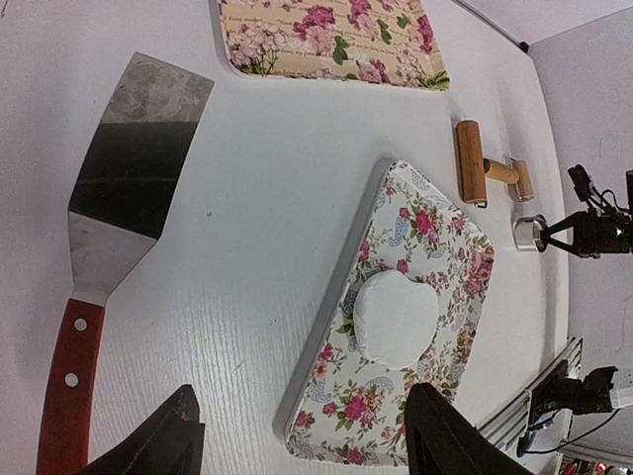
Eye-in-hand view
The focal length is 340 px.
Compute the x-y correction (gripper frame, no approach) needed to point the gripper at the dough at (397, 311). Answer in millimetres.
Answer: 83 millimetres to the right, 113 millimetres down
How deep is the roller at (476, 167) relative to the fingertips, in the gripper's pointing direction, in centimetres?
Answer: Approximately 31.5 centimetres
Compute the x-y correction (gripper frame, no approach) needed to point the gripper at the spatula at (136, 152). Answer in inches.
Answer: 4.8 inches to the left, 1.8 inches up
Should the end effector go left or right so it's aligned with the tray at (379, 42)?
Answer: Right
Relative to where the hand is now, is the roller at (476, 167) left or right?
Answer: Right
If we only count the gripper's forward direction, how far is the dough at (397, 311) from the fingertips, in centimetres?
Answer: Approximately 18.2 centimetres
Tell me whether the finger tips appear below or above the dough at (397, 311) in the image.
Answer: Below
